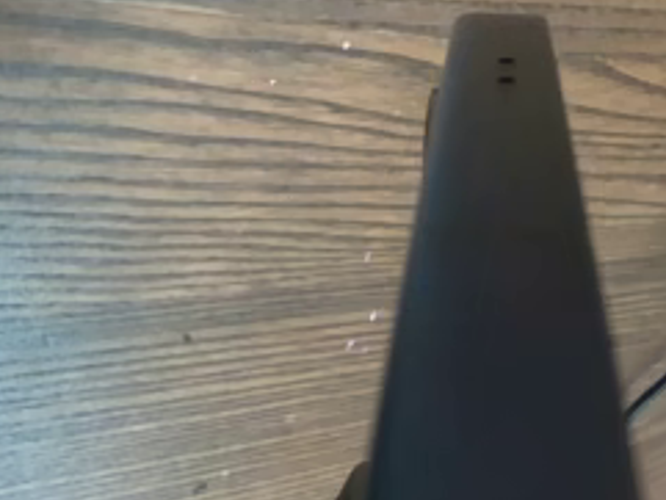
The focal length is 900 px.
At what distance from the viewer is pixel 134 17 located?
179mm

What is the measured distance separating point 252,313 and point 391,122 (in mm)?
61

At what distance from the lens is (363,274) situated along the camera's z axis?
0.252 metres

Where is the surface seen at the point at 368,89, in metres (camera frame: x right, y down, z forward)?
(0.009, -0.039, 0.217)

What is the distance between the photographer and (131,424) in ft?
0.784

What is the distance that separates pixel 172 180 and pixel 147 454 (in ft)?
0.270

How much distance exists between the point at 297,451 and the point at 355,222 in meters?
0.081

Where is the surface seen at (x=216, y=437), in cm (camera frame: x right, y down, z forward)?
(-3.1, 5.2, 25.8)

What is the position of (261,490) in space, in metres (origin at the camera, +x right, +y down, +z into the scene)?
(-0.021, 0.072, 0.280)

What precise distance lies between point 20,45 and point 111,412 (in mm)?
100

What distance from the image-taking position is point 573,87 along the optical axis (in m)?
0.253

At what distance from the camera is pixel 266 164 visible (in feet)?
0.704

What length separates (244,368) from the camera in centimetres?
24.8

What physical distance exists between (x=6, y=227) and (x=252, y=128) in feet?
0.182

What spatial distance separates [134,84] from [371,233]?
0.082 meters

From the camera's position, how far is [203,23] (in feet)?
0.614

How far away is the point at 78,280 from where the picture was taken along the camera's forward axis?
0.207 meters

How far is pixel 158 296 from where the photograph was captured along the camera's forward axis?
221mm
